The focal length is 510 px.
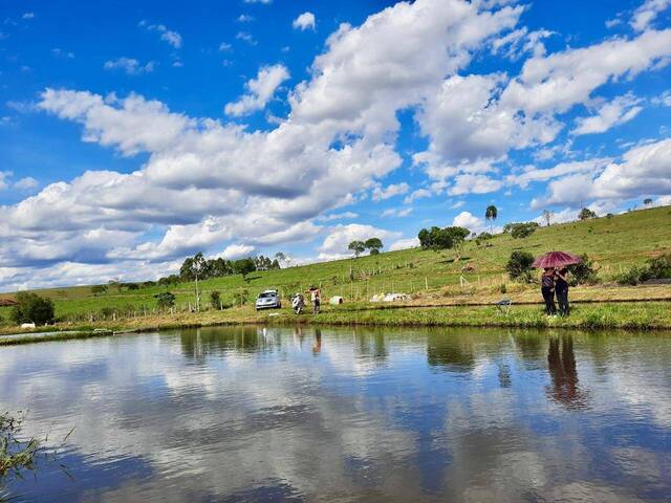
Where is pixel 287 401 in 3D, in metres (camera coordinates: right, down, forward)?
(-1.13, 3.56, 11.97)

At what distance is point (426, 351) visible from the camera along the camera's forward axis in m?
18.5

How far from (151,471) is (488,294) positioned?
1389 inches

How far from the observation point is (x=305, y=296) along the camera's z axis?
64375 mm

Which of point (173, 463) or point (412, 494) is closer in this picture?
point (412, 494)

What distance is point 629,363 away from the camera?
44.4 feet

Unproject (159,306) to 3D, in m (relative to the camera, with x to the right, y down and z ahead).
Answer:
(-24.26, 7.61, 69.81)

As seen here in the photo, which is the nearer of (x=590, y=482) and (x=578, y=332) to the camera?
(x=590, y=482)

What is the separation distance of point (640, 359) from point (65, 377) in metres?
18.8

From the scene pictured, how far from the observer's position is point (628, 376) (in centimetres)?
1197

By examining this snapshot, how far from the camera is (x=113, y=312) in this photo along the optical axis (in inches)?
2377

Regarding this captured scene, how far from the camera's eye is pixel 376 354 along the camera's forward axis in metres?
18.7

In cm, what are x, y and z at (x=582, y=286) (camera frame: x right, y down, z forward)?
(1782, 254, 3647)

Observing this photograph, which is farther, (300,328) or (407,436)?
(300,328)

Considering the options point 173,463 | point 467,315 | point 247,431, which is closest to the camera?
point 173,463

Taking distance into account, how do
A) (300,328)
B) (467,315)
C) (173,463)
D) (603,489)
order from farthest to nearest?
(300,328) > (467,315) > (173,463) > (603,489)

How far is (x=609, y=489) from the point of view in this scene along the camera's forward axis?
6.30 m

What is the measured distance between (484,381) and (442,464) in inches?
219

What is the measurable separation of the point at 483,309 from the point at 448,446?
71.1ft

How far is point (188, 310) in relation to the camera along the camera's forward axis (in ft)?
197

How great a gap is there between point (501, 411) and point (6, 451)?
8.65 m

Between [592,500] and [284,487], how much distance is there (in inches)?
154

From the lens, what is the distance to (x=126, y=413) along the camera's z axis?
1203cm
